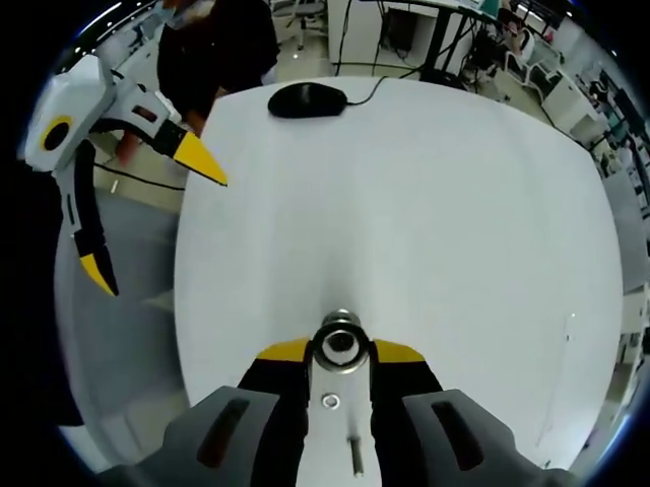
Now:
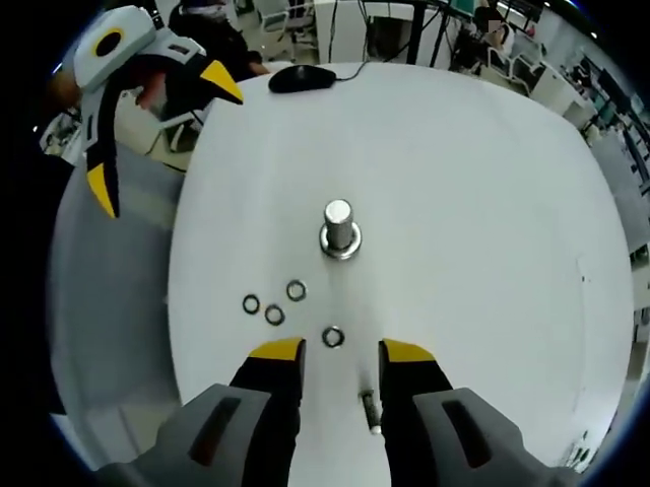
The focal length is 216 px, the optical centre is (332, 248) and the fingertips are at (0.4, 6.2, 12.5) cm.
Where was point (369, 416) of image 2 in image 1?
[354, 461]
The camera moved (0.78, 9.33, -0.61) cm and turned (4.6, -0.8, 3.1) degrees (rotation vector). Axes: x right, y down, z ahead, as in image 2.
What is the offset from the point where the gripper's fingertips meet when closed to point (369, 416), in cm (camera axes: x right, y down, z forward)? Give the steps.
Same point in image 1: (354, 461)
Lens distortion: too large to triangulate
Estimated depth ≈ 13.6 cm
Right of the camera ≈ 3.0 cm
Down from the camera ≈ 13.9 cm
From the fingertips = (right, down, depth) - fingertips = (3.0, 13.9, 13.6) - (0.4, 6.2, 12.5) = (2.6, 7.7, 1.1) cm
Between the fingers? no
